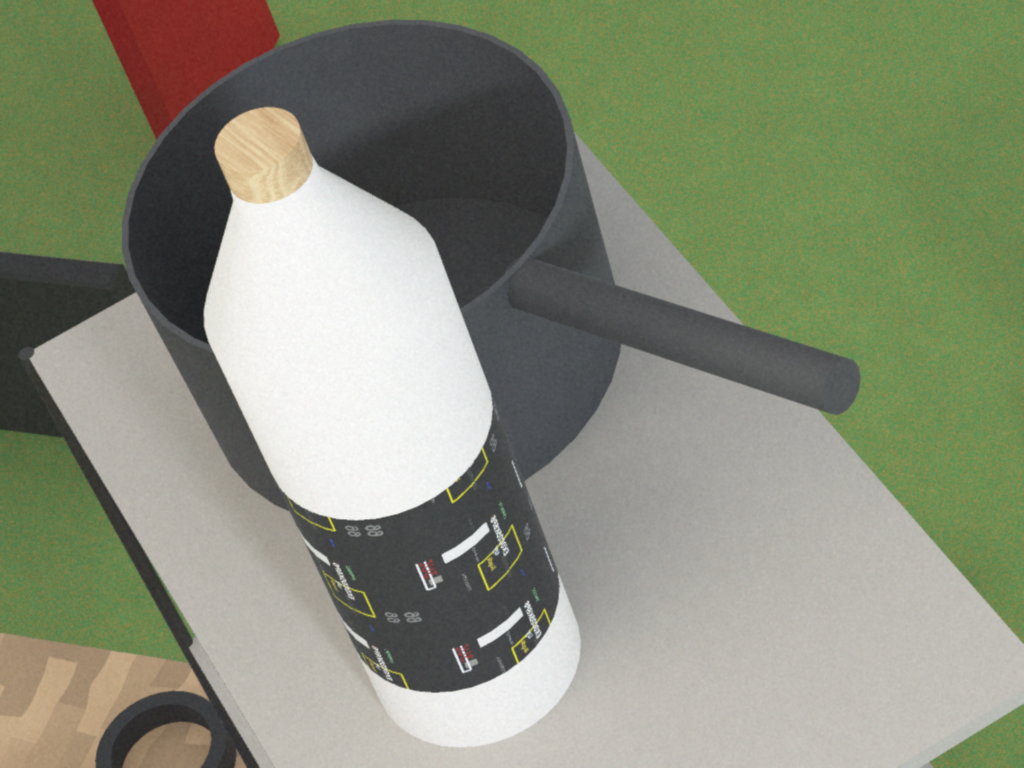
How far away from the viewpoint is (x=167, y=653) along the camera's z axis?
3230 millimetres

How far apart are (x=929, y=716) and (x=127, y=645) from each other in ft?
7.145

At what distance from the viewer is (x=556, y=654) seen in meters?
1.191

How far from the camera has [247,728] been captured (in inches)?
60.54

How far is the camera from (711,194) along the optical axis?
11.418 feet

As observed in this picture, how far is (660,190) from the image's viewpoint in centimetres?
350.4

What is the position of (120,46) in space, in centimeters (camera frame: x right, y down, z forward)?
(-46.5, -40.1, 351.4)

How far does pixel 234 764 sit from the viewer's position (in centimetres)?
214.1

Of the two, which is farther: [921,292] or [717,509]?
[921,292]

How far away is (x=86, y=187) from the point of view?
3742 mm

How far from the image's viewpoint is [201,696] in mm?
2159

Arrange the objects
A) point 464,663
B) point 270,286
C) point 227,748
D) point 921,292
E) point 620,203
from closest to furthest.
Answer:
point 270,286
point 464,663
point 620,203
point 227,748
point 921,292

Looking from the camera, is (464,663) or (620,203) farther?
(620,203)

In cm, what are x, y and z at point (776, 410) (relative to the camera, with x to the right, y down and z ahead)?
(11.4, 1.1, 127.5)

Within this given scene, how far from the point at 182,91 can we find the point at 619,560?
2449mm

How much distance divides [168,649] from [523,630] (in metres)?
2.114

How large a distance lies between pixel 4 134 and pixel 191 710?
5.997 ft

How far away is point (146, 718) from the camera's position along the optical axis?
2.169 meters

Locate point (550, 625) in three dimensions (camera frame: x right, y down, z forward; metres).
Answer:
(0.015, 0.096, 1.180)

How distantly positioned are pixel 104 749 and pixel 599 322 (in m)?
1.072

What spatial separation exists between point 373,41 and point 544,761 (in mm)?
344

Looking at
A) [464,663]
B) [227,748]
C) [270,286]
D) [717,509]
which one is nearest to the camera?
[270,286]
